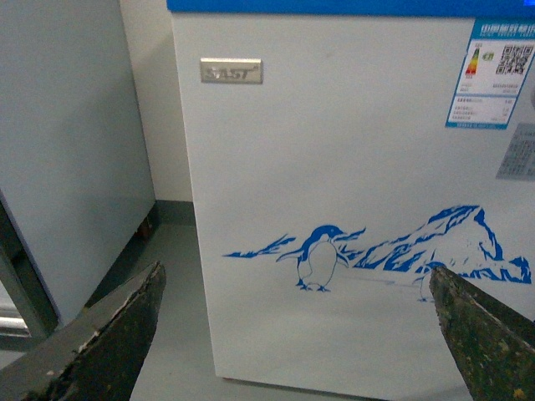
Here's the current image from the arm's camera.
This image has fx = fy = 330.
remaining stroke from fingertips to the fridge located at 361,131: 30.5 cm
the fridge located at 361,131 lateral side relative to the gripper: Right
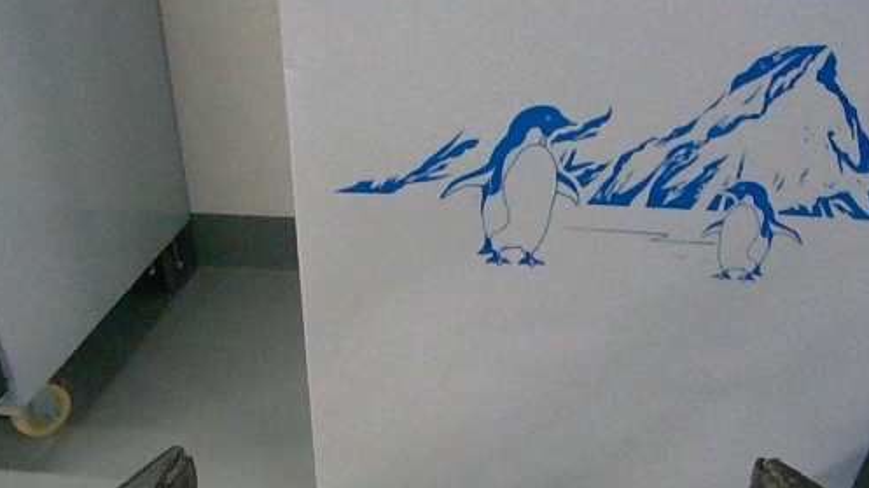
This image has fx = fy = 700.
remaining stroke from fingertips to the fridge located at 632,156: 39.9 cm
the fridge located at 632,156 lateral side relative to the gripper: Right
